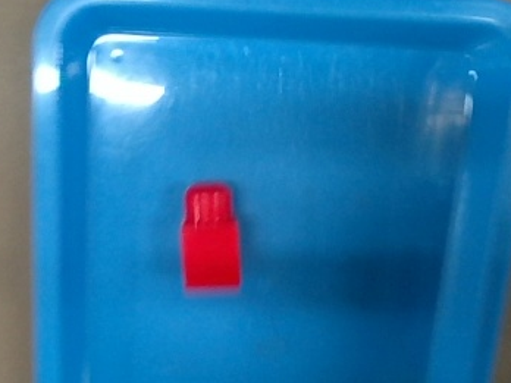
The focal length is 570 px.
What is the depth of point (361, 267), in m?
0.35
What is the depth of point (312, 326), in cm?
35.9
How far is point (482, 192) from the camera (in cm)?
32.4
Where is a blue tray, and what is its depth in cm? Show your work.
Location: (364, 119)
Opposite edges: (36, 254), (507, 277)
Size in pixels = √((507 − 36)² + (277 − 254)²) = 472 px
Actual size ≈ 26.7 cm
Distance from the camera = focal length × actual size / size in pixels = 570 × 26.7 / 472 = 32.2 cm
